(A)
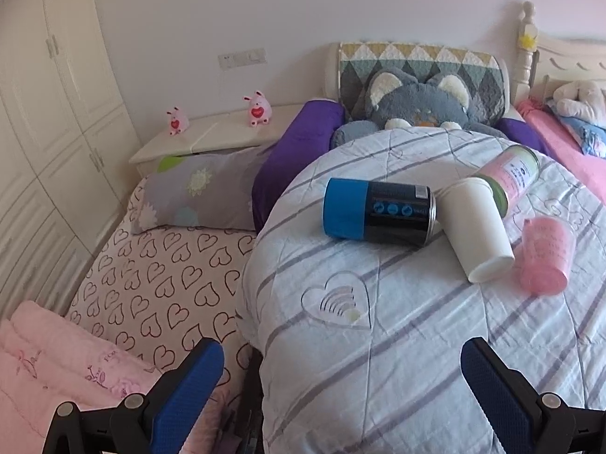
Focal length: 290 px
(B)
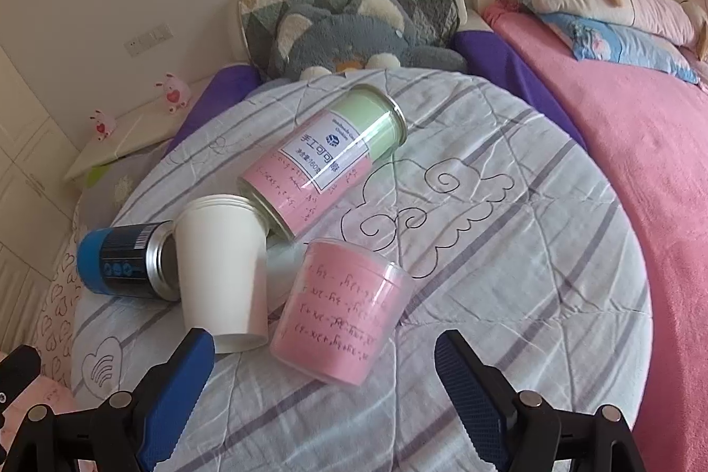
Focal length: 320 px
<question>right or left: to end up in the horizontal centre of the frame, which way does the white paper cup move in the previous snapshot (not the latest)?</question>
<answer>left</answer>
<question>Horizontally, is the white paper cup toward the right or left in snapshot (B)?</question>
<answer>left</answer>
